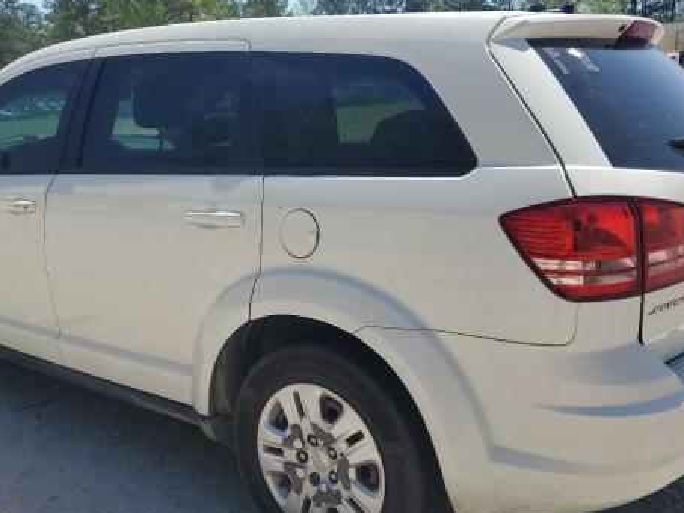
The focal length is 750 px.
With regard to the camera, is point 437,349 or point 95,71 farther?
point 95,71

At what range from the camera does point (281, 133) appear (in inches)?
106

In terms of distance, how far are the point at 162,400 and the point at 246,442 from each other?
1.64ft

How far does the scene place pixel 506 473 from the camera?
2201mm

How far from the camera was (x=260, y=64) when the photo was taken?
2.79m

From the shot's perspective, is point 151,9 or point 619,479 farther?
point 151,9

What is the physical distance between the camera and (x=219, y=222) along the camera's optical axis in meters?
2.69

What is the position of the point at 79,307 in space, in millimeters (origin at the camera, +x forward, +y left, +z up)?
(3274, 1158, -223)

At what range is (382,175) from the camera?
2403 mm

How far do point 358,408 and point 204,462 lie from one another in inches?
52.4

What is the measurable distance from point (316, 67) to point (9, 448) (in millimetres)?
2397

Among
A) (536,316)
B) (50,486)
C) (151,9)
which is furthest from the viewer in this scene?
(151,9)

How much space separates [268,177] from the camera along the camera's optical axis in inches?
104

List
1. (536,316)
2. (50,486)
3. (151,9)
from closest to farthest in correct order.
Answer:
(536,316)
(50,486)
(151,9)

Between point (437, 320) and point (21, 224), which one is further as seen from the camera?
point (21, 224)

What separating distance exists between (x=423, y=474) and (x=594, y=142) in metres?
1.12

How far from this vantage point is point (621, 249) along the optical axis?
209 cm

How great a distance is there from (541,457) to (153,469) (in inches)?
75.1

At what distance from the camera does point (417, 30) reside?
2446 millimetres

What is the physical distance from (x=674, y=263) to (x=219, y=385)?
1.62m

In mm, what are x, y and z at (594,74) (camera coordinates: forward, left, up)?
(2429, -801, 579)

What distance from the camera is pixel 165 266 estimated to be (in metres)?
2.89

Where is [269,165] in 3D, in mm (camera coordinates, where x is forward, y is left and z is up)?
(2677, 259, 326)
